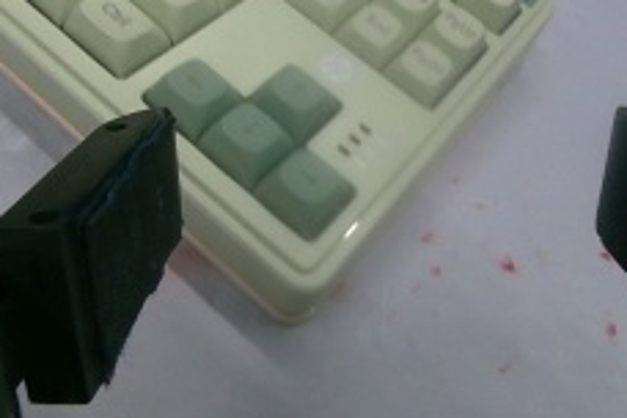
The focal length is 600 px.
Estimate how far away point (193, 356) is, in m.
0.142
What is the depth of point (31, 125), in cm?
16.3
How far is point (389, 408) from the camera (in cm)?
14.9
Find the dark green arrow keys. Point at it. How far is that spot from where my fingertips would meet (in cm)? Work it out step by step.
Where the fingertips would meet: at (389, 172), depth ~ 11.2 cm
Dark green arrow keys: at (251, 130), depth ~ 14.8 cm
Ahead = object depth - fingertip depth = 14.8 - 11.2 = 3.6 cm
Right of the fingertips ~ -3.1 cm
Down from the fingertips ~ -0.8 cm
Straight-line distance = sqrt(ahead**2 + right**2 + down**2) = sqrt(3.6**2 + (-3.1)**2 + (-0.8)**2) = 4.8 cm
